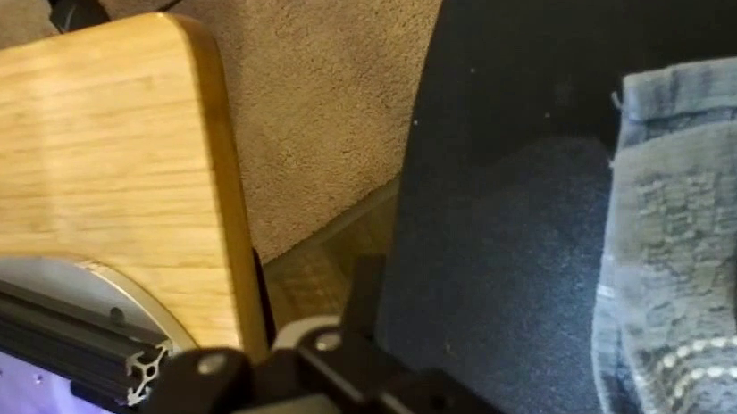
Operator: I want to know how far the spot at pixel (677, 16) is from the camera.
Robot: Around 6.6 in.
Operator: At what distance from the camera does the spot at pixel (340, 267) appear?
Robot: Around 47.0 in.
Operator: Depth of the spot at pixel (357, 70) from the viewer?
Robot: Around 43.4 in.
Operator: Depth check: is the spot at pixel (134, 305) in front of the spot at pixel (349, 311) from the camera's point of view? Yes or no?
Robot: No.
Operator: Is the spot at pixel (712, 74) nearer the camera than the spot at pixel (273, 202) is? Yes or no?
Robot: Yes.
